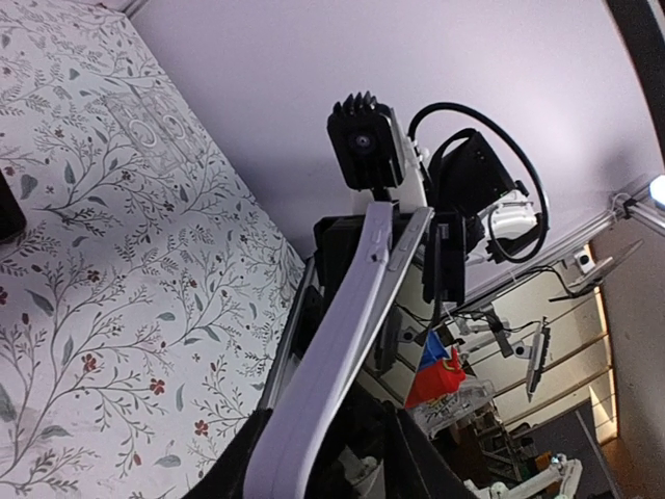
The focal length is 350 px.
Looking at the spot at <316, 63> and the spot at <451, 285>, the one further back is the spot at <316, 63>.
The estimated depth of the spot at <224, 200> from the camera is 596 mm.
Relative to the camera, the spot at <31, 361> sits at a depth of 194 mm.
